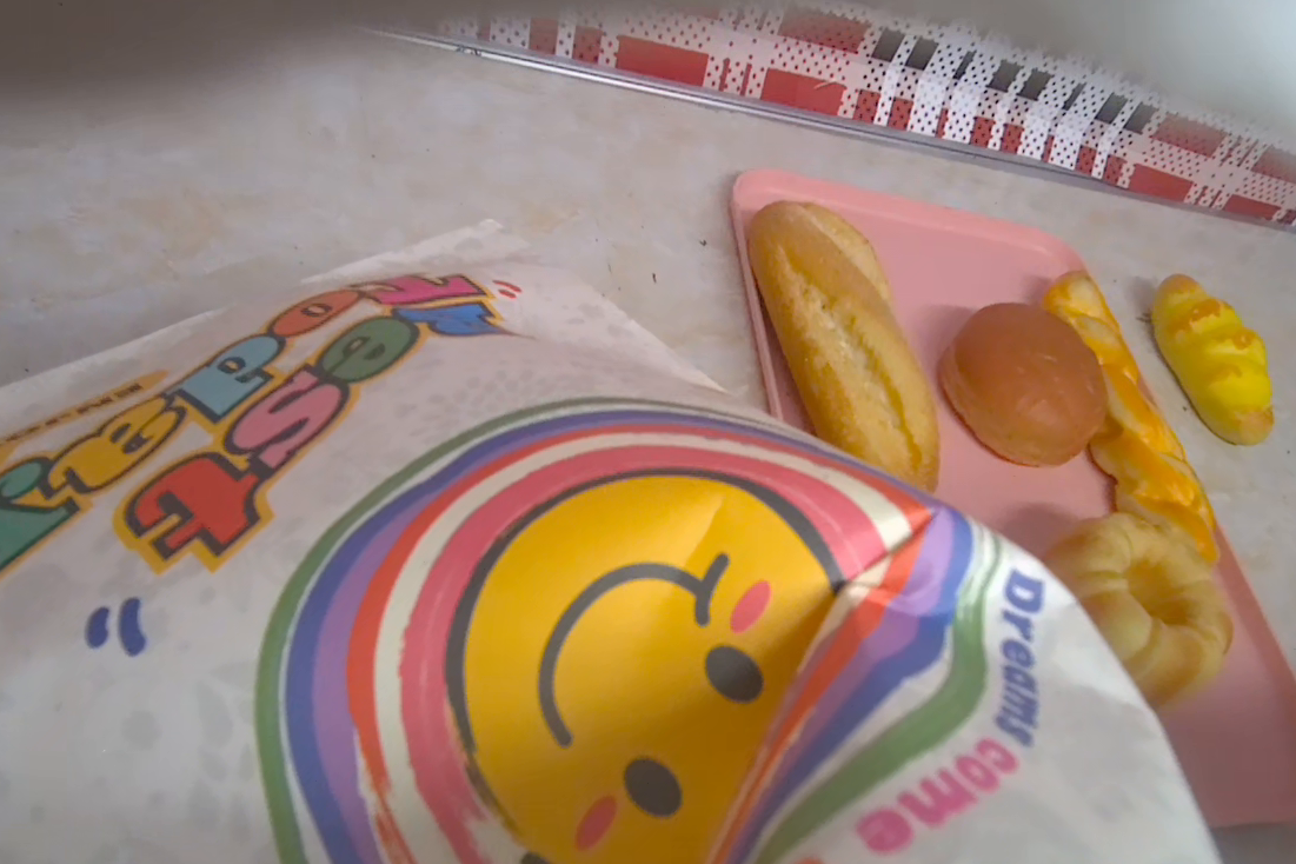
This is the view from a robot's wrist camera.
width (the round brown bun): 8.8cm.
camera-nearest of the pink tray and the yellow loaf at [1215, 356]: The pink tray.
the round brown bun depth value: 41.7cm.
object length the yellow loaf at [1215, 356]: 12.0cm.
